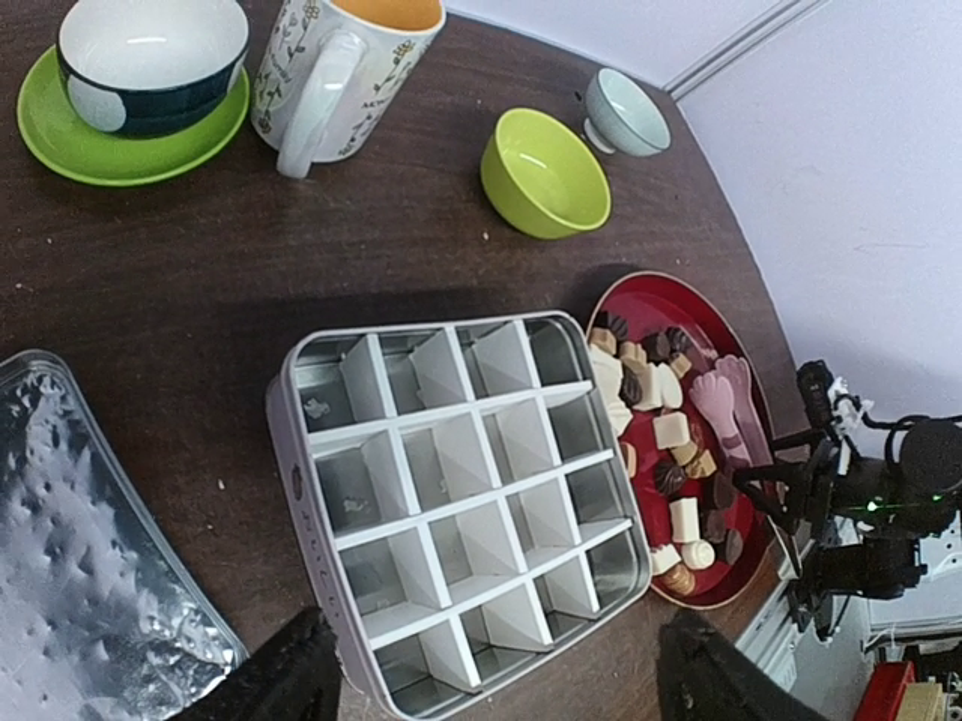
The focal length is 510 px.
Along the gripper frame's vertical axis, how far is the green bowl at (543, 179) from where the gripper points? Tell me briefly.

7.1 cm up in the tool frame.

Along the gripper frame's vertical axis, how far is the mug at (338, 59) from where the gripper points? Tell me briefly.

14.1 cm up in the tool frame.

In the approach direction, what's the distance between the fingertips and the green bowl at (543, 179)? Tell me briefly.

That'd be 38.3 cm.

